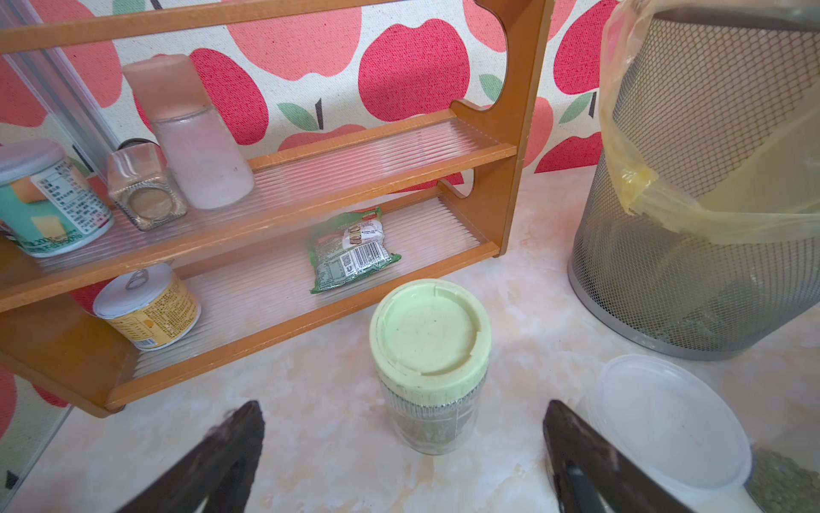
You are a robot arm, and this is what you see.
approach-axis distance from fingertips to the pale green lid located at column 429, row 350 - 7 centimeters
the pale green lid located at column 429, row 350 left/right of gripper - Right
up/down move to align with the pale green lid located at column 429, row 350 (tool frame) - Down by 4 centimeters
